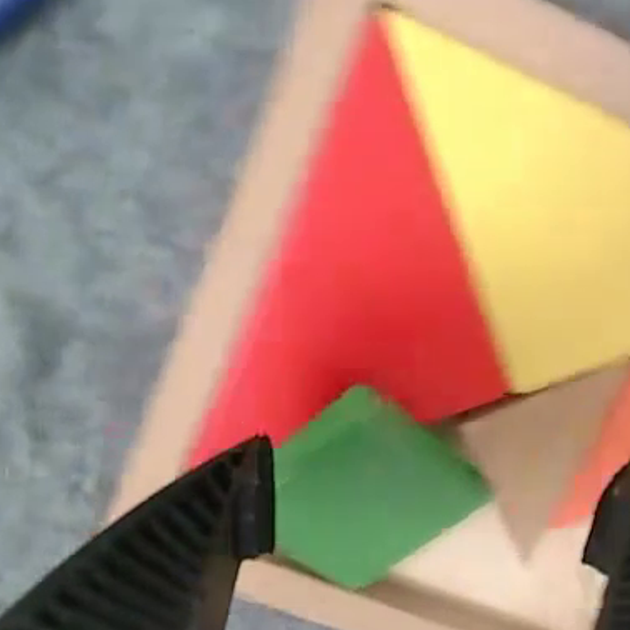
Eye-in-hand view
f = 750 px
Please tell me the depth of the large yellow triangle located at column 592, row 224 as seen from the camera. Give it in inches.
5.0 inches

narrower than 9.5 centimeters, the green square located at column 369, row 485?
Yes

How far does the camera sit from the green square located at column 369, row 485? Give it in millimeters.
134 millimeters

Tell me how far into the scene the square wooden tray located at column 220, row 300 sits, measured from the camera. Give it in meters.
0.131 meters

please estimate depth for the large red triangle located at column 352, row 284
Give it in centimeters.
13.0 centimeters

